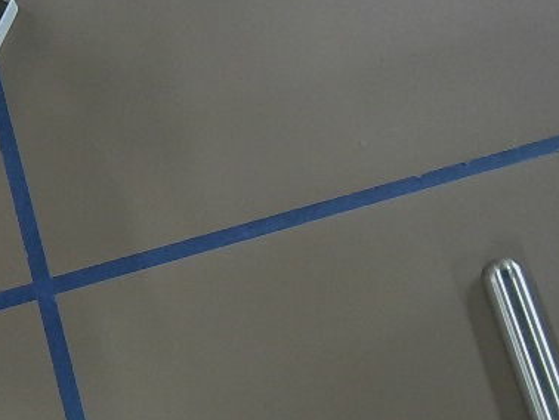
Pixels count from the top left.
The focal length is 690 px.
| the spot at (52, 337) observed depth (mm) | 383 |
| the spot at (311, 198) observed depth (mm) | 420 |
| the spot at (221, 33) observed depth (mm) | 429 |
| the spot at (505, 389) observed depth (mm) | 416 |
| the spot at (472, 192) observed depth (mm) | 435 |
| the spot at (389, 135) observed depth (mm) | 434 |
